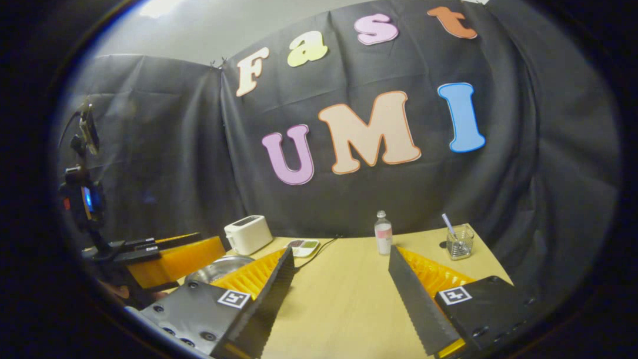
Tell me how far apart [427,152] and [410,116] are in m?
0.169

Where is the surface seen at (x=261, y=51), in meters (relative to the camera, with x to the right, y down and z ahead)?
(-0.367, -0.830, 0.818)

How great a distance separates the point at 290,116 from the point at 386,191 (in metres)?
0.567

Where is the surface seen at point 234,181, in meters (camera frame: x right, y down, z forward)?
(-0.509, 0.017, 1.059)

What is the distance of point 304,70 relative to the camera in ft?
2.412

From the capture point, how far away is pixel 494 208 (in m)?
0.533

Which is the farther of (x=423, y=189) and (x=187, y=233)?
(x=187, y=233)

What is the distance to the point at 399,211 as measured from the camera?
0.722 metres

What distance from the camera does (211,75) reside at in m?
0.924

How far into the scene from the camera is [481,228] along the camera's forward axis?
578 millimetres

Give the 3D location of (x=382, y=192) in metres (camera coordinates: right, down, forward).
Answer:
(0.255, 0.062, 0.727)

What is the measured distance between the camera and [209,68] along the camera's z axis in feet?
2.951

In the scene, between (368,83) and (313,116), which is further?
(313,116)

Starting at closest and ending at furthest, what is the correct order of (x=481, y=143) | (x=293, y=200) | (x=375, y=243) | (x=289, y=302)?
(x=289, y=302) < (x=481, y=143) < (x=375, y=243) < (x=293, y=200)

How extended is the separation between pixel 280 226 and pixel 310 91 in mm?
785

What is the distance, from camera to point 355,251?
685 millimetres

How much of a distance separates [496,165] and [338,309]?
2.621ft

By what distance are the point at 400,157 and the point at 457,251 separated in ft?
1.451

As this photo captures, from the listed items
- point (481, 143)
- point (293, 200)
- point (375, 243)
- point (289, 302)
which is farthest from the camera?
point (293, 200)

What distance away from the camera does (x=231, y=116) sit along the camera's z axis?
0.979 m

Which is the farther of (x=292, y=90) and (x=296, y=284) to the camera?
(x=292, y=90)

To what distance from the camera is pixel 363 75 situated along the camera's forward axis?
633 mm

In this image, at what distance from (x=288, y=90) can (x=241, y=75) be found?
0.420 m
